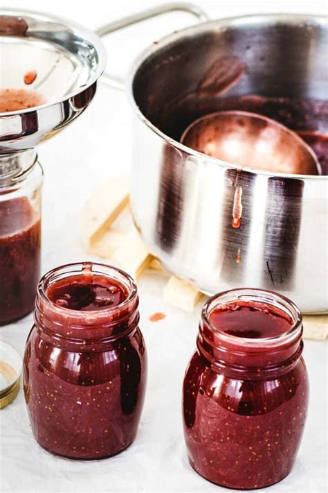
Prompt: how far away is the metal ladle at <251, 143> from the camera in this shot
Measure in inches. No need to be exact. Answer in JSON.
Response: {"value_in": 42}

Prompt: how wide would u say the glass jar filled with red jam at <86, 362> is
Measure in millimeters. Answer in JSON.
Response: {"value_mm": 72}

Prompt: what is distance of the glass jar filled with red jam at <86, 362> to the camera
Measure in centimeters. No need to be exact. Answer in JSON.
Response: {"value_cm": 84}

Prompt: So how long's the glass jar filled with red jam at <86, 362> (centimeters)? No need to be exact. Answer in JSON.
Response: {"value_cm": 12}

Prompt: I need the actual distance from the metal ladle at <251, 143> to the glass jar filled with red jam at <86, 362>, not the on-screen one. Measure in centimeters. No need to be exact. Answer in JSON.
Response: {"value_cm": 30}

